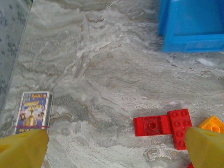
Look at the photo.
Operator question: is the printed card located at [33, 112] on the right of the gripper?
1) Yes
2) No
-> 2)
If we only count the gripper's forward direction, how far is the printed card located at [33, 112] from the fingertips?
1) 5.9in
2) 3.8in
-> 1)
